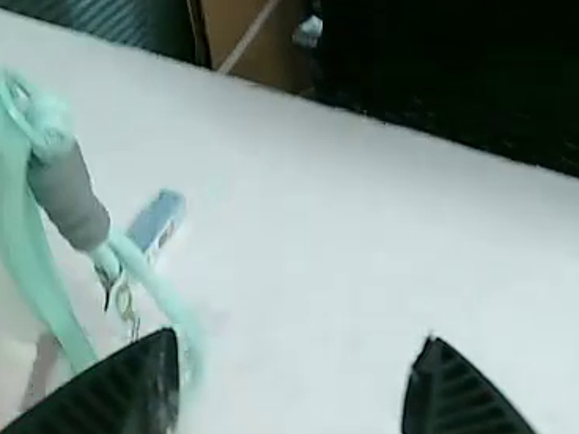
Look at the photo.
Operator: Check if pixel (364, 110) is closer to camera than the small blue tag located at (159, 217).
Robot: No.
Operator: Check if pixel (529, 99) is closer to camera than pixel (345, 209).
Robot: No.
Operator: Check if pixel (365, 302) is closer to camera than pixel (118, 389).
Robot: No.
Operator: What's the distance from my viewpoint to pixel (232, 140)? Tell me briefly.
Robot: The distance from the camera to pixel (232, 140) is 457 millimeters.
